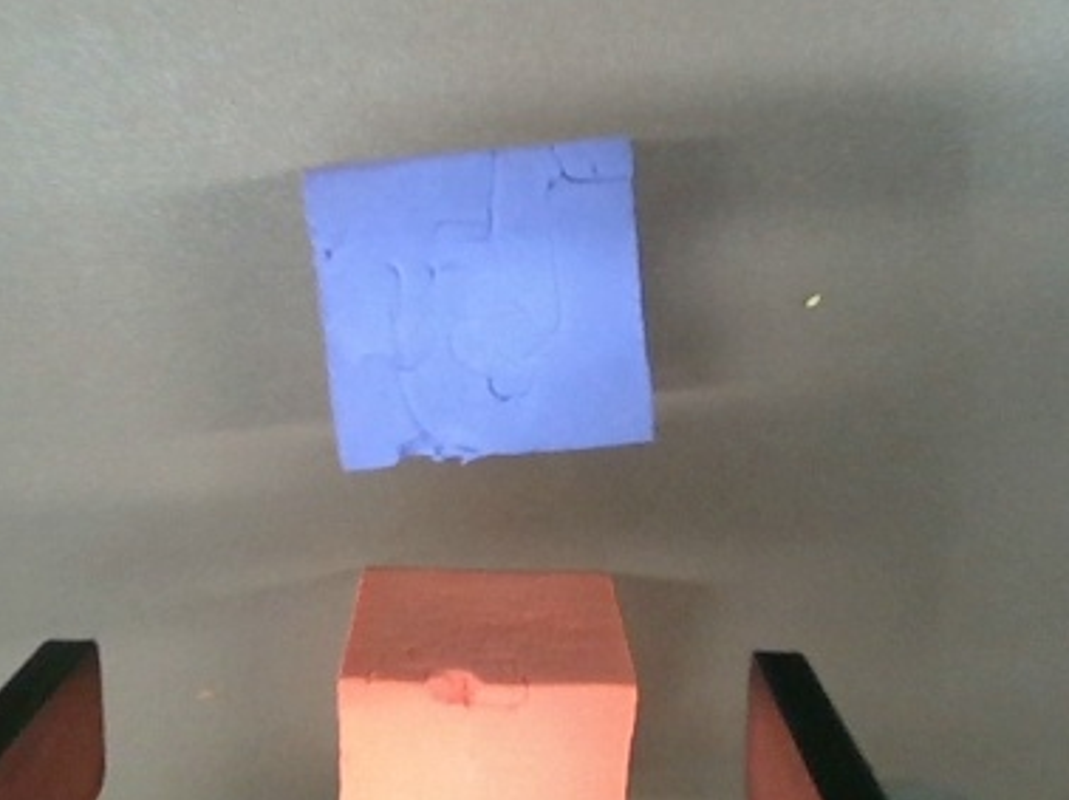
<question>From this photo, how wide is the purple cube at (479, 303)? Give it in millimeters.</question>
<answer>61 mm</answer>
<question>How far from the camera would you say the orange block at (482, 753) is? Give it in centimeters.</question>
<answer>22.4 cm</answer>
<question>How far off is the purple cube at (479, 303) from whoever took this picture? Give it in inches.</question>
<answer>8.1 in</answer>
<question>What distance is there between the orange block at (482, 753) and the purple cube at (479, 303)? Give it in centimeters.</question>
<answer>9.4 cm</answer>
